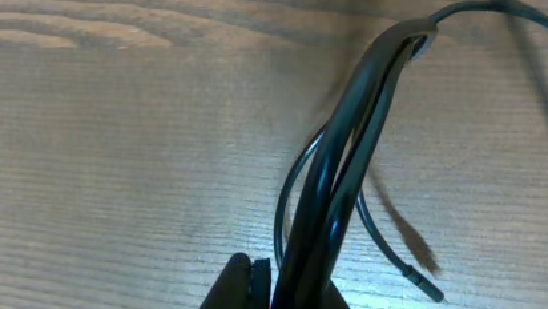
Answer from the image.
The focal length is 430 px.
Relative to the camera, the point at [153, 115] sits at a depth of ten inches.
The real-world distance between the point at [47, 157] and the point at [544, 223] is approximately eleven inches.
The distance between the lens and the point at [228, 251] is ten inches.
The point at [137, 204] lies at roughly ten inches from the camera.
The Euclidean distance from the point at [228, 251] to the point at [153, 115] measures four inches.
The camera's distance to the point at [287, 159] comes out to ten inches.
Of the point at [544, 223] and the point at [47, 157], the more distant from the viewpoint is the point at [47, 157].
